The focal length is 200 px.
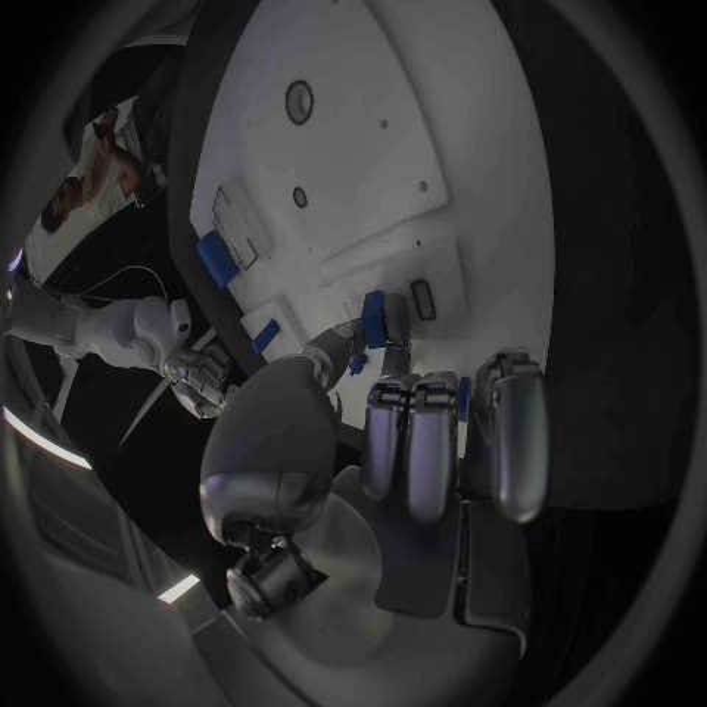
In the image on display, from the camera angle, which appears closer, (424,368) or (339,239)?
(339,239)

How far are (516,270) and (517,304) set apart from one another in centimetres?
1.7

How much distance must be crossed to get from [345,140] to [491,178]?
3.00 inches

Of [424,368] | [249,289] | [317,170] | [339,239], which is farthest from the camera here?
[249,289]

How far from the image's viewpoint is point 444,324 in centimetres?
12.2

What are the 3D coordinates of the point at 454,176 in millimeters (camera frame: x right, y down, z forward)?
(48, -71, 77)

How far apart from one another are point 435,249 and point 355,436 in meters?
0.33

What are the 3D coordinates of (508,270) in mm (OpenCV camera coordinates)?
(82, -37, 87)

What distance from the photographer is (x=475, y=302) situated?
0.358ft

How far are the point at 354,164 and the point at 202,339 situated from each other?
1.23m

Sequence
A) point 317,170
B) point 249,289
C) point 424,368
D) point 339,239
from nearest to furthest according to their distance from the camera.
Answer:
point 317,170
point 339,239
point 424,368
point 249,289

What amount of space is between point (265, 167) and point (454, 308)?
160mm

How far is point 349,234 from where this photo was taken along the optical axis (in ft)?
0.40

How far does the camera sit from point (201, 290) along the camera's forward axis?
429 mm

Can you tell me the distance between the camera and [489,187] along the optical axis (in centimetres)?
7.1

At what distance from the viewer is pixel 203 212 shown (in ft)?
0.67

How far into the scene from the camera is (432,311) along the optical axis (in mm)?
121

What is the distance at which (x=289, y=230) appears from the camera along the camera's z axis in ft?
0.51

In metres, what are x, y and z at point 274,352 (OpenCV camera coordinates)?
(-0.126, -0.003, 0.292)

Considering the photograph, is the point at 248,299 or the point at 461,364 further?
the point at 248,299

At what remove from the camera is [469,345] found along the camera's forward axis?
5.05 inches

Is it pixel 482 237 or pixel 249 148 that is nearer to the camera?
pixel 482 237
